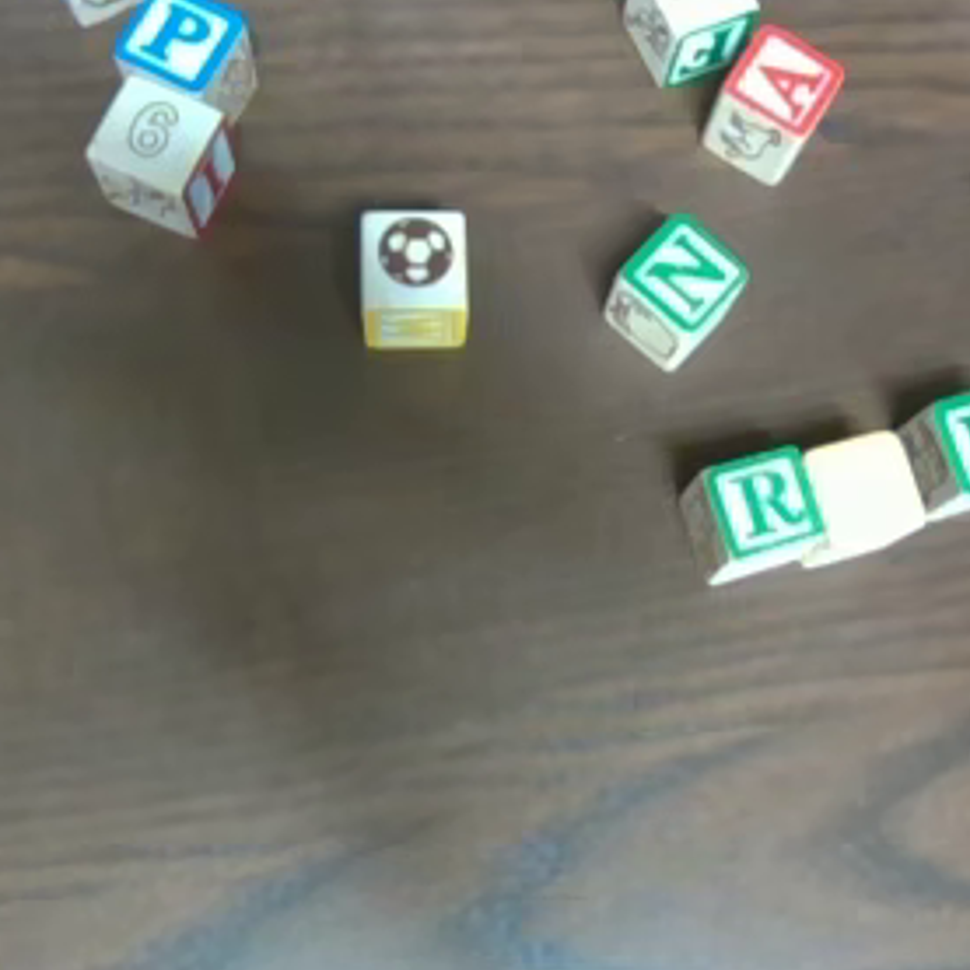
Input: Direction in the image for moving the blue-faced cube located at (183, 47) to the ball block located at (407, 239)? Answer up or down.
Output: Down
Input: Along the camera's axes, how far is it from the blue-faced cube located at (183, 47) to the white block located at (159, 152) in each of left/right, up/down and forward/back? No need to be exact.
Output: 5 mm left, 33 mm down, 6 mm back
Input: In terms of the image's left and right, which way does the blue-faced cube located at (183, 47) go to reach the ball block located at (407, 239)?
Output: Right
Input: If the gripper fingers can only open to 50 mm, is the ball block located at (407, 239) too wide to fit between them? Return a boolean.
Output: False
